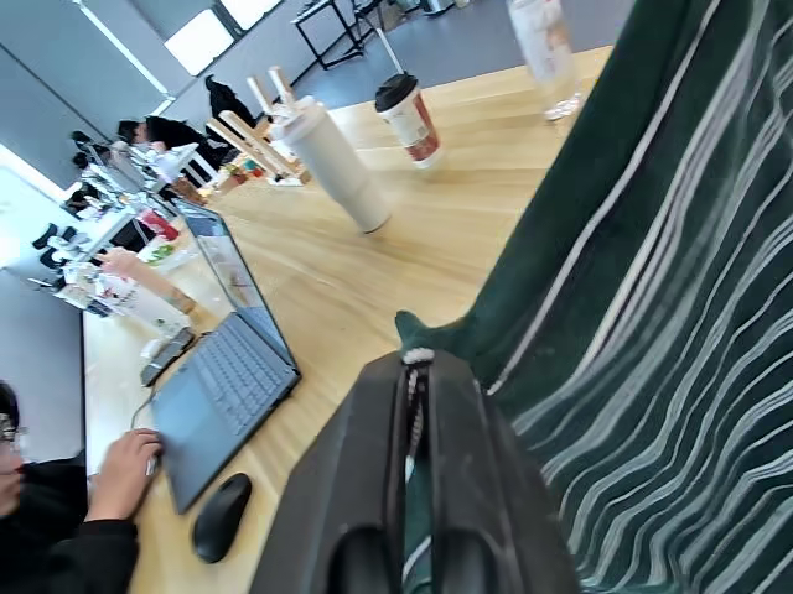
Find a white bottle and give the pixel. <336, 162>
What's the camera depth reading for the wooden desk at <371, 272>, in cm? Round it. Number only. 59
Where in the image can you see the laptop? <222, 371>
Find a mouse. Give the pixel, then the depth in cm. <219, 516>, 44 cm
